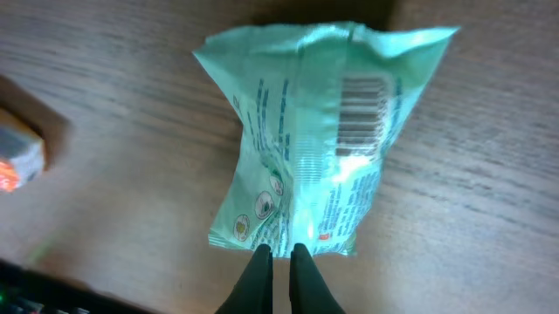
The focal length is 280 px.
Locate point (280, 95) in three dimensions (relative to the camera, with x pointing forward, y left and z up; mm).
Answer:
(90, -1, 19)

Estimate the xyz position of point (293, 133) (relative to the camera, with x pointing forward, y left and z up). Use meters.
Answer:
(0.093, -0.005, 0.008)

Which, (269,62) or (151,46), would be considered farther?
(151,46)

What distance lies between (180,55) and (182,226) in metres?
0.132

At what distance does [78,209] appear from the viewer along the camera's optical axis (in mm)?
236

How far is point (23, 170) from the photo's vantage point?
0.589 feet

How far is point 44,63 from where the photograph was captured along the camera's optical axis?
0.478 feet

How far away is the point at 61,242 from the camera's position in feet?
0.953

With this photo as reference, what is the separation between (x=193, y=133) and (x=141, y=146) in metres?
0.040

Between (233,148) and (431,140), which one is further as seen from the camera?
(233,148)

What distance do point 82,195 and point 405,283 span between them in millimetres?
244

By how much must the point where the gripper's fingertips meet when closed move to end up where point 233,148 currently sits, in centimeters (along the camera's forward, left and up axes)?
(5.4, 2.2, 3.9)

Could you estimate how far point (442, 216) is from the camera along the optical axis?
14.1cm

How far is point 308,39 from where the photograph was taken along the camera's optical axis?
0.090 metres

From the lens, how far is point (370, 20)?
9.6cm

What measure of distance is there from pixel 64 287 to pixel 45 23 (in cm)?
39.9

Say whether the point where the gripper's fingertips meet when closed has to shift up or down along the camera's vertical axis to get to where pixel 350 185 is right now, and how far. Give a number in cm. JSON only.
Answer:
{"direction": "up", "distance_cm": 2.4}

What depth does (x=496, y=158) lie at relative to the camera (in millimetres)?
115

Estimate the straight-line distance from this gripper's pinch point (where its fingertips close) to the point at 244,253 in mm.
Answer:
125

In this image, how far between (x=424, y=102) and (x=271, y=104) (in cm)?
6.1

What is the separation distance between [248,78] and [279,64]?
0.037 ft

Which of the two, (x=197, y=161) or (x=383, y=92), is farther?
(x=197, y=161)

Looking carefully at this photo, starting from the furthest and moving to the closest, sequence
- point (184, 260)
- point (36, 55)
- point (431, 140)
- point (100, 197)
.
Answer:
point (184, 260) → point (100, 197) → point (36, 55) → point (431, 140)

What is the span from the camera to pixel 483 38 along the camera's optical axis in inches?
3.60

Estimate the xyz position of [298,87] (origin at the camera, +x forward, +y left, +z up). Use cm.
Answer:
(8.8, -0.7, 2.1)

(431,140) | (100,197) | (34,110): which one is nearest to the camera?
(431,140)

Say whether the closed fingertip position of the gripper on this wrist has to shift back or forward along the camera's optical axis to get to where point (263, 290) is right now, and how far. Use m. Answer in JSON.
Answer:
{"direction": "back", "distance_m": 0.029}
